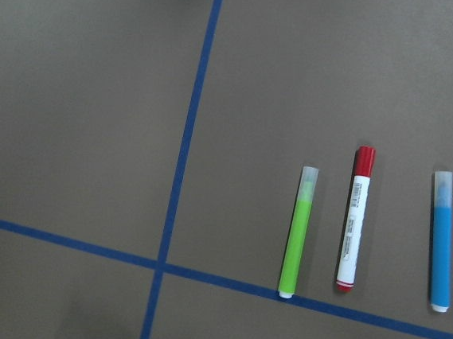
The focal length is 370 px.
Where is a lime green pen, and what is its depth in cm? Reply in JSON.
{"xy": [310, 173], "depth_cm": 37.5}
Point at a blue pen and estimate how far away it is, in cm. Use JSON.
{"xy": [443, 196], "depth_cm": 35.3}
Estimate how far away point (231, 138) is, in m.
0.400
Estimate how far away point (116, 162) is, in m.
0.414
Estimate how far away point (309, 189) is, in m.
0.373
